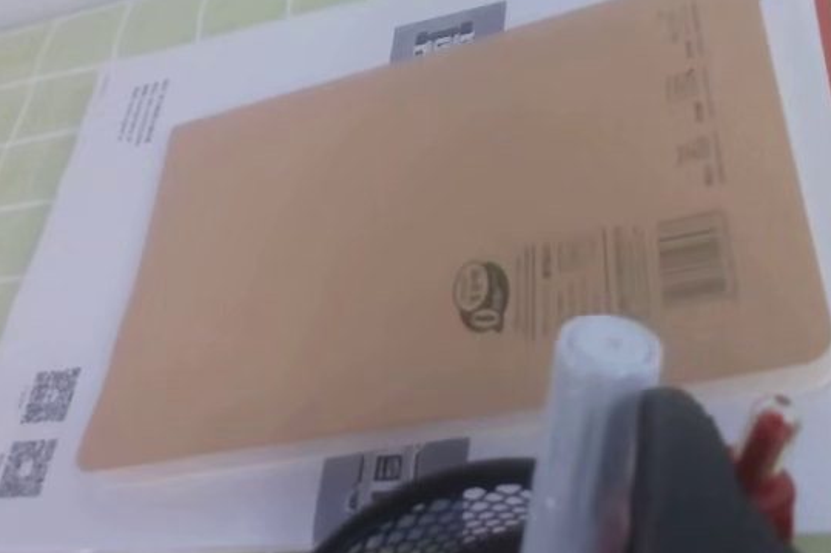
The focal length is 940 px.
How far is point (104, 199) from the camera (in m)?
0.367
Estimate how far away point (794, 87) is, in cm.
28.1
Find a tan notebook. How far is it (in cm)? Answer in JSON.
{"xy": [430, 234], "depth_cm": 28.1}
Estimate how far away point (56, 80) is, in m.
0.461
